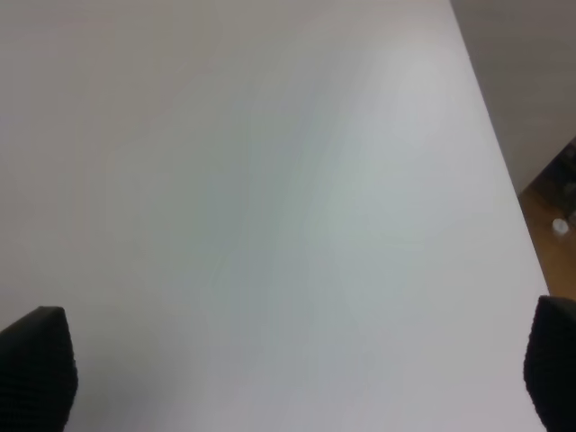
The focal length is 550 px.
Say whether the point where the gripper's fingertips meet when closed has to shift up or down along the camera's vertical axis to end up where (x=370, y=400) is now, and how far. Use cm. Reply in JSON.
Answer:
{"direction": "down", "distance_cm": 6.4}

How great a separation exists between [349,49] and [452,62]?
8.0 centimetres

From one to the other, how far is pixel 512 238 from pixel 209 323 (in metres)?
0.192

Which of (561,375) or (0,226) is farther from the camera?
(0,226)

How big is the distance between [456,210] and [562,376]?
0.818 ft

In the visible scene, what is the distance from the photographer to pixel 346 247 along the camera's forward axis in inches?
12.93

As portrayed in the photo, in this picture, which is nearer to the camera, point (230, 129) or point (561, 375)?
point (561, 375)

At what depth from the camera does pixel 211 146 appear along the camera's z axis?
1.174 feet

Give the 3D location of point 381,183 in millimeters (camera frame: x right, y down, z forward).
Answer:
(59, -22, 356)

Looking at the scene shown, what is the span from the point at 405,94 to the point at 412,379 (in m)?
0.207

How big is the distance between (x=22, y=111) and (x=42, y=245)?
0.337 ft

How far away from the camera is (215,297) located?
304mm

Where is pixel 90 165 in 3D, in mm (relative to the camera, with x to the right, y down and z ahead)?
(-123, -32, 341)

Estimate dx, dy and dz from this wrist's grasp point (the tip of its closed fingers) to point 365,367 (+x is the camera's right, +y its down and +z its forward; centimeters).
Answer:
(3.8, 5.0, 17.2)

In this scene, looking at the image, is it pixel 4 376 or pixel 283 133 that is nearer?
pixel 4 376

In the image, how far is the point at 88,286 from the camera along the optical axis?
0.300 meters

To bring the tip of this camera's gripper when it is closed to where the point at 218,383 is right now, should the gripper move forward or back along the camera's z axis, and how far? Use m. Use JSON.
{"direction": "forward", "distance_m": 0.160}

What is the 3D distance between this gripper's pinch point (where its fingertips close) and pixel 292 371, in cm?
17.5

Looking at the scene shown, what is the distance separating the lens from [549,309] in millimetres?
114

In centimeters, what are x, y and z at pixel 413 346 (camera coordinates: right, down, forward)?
(6.7, 7.1, 30.1)

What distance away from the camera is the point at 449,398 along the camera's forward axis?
0.288m

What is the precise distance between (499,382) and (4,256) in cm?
27.6

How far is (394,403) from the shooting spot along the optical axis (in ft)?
0.929

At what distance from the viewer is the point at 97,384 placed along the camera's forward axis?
0.901 feet

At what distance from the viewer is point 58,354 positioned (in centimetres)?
11.2
